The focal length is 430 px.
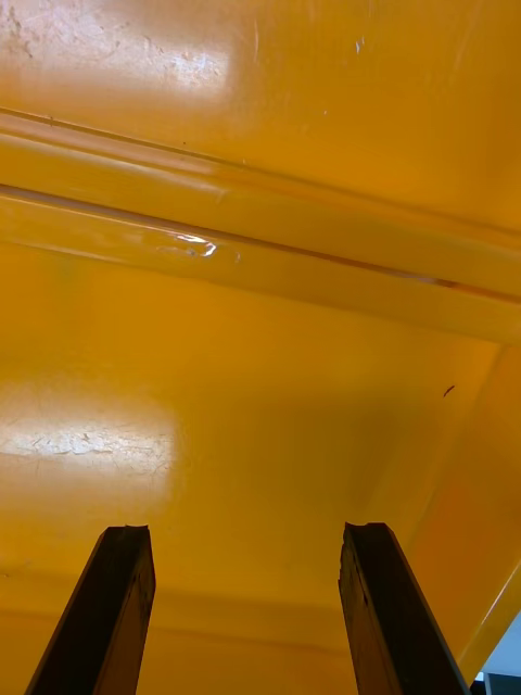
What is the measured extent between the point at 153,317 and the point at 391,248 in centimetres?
12.1

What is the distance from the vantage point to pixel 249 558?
0.893 feet

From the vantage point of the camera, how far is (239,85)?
17.4 cm

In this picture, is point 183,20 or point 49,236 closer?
point 49,236

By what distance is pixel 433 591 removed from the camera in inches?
9.51

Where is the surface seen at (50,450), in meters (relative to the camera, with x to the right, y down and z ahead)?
(-0.112, 0.064, 0.239)

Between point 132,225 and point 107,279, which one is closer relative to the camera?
point 132,225

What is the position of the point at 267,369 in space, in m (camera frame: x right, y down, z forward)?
(0.009, 0.017, 0.222)

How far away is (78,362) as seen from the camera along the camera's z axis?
21.9cm

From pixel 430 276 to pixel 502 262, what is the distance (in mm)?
23

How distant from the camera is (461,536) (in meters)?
0.227

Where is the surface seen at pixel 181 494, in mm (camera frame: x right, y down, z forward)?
(-40, 93, 252)

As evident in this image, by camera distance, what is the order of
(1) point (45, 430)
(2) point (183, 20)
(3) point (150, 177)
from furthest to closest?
(1) point (45, 430), (2) point (183, 20), (3) point (150, 177)

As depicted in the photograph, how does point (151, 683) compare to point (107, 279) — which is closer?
point (107, 279)

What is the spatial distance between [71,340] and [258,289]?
120mm

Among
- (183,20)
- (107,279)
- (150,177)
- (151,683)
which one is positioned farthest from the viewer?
(151,683)

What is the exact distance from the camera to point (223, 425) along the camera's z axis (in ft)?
0.769

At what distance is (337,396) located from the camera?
0.229 meters

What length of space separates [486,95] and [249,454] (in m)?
0.206

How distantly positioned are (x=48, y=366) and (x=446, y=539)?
238 mm

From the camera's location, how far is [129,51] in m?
0.169

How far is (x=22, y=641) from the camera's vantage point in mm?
274

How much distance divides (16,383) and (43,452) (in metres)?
0.044
